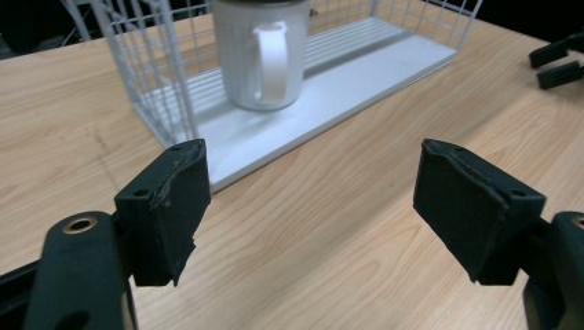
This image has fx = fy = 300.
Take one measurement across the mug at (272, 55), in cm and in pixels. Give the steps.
Real size: about 7.7 cm
Opposite edges: (218, 55), (303, 55)
Size in the image = 303 - 218 = 85 px
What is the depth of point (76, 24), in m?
1.485
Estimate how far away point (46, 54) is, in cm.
38.7
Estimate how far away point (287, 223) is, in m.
0.228
